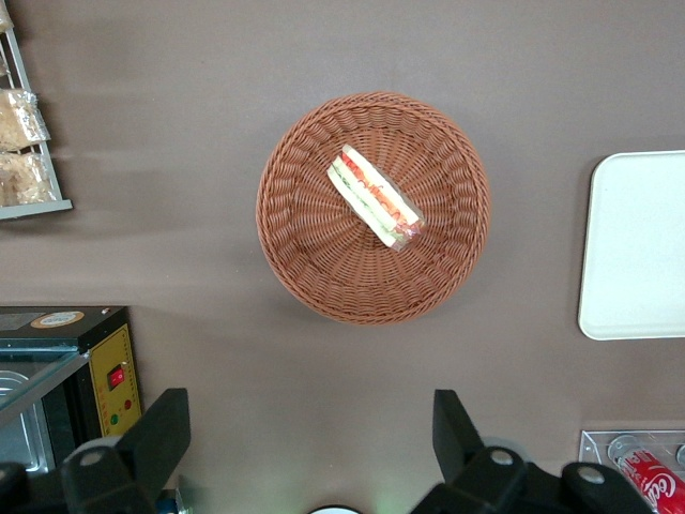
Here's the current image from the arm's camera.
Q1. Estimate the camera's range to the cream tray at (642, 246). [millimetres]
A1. approx. 577 mm

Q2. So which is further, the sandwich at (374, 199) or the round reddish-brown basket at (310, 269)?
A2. the round reddish-brown basket

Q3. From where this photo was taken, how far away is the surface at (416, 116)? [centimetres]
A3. approx. 49.0 cm

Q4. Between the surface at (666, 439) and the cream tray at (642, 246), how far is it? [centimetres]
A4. approx. 32.0 cm

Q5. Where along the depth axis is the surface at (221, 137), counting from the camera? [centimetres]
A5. approx. 55.6 cm

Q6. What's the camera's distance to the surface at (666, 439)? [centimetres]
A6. approx. 64.9 cm

